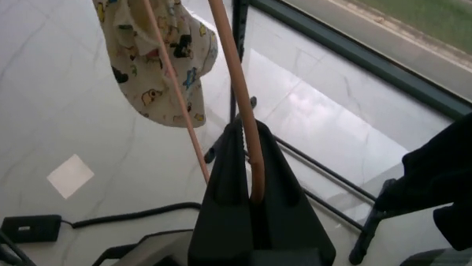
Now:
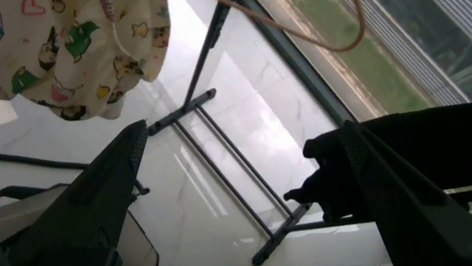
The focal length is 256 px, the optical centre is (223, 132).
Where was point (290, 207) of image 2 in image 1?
[372, 193]
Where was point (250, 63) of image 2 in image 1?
[279, 58]
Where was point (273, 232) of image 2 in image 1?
[363, 224]
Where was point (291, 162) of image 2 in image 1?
[358, 144]
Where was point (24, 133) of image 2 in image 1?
[103, 196]
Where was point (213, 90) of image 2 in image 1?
[254, 98]
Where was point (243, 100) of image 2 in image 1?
[286, 97]
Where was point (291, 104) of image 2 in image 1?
[337, 83]
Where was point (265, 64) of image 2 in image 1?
[296, 53]
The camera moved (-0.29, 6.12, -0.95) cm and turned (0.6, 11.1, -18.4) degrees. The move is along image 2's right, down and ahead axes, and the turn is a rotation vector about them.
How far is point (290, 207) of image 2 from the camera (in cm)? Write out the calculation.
In image 1: (372, 193)
Lens distortion: small
Corrected for the turn = (372, 193) rotated by (-0.6, -11.1, 18.4) degrees = (288, 224)
Parallax in y = 224 − 207 = 17 px
Pixels from centre = 224 − 132 = 92 px
Depth = (focal length × move down − pixels from centre × move ahead) ÷ parallax = (256 × 6.12 − 92 × (-0.95)) ÷ 17 = (1566.72 − (-87.4)) ÷ 17 = 1654.12 ÷ 17 = 97.3 cm
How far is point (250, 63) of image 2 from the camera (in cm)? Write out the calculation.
In image 1: (279, 58)
Lens distortion: small
Corrected for the turn = (279, 58) rotated by (-0.6, -11.1, 18.4) degrees = (249, 76)
Parallax in y = 76 − 63 = 13 px
Pixels from centre = 76 − 132 = -56 px
Depth = (focal length × move down − pixels from centre × move ahead) ÷ parallax = (256 × 6.12 − (-56) × (-0.95)) ÷ 13 = (1566.72 − 53.2) ÷ 13 = 1513.52 ÷ 13 = 116.4 cm
